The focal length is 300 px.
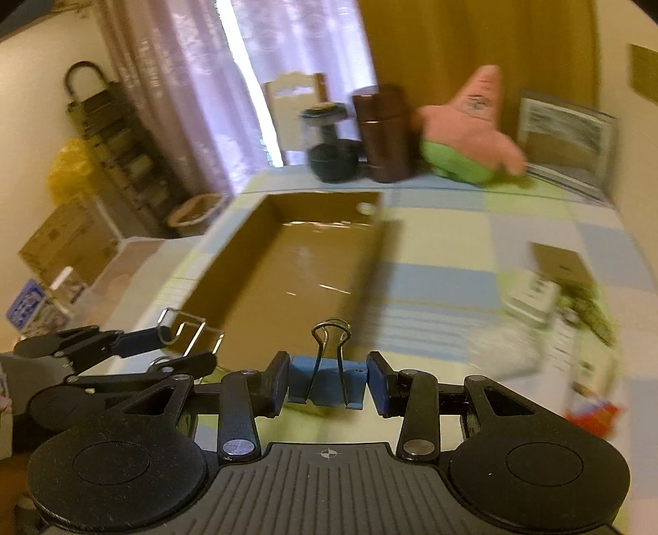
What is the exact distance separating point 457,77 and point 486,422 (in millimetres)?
645

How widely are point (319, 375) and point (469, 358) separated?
22.0 centimetres

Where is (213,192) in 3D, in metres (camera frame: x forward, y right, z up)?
(2.026, -0.820, 0.652)

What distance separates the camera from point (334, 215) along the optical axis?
52.1cm

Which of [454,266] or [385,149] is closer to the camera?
[454,266]

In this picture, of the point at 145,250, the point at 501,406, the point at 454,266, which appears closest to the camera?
the point at 501,406

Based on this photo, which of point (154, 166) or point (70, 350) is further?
point (154, 166)

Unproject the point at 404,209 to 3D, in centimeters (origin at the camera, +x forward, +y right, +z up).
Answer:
(52.1, 13.5, 13.1)

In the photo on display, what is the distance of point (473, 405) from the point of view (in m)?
0.072

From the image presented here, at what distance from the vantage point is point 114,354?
0.186 meters

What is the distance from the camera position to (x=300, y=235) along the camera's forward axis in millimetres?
529

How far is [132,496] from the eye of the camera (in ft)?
0.118

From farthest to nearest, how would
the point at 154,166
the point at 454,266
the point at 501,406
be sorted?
the point at 154,166, the point at 454,266, the point at 501,406

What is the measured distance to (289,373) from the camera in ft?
0.406

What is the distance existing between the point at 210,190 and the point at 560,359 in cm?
221.5

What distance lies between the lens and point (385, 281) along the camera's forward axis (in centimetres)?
41.5

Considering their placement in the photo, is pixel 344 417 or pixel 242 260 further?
pixel 242 260

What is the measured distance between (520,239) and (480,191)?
14.6 cm

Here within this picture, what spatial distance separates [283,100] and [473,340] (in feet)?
4.409

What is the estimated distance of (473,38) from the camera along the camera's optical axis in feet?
1.301

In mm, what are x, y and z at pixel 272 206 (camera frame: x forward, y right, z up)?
(543, -102, 142)

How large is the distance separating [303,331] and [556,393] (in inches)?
11.96

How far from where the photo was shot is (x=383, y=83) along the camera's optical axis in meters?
0.533
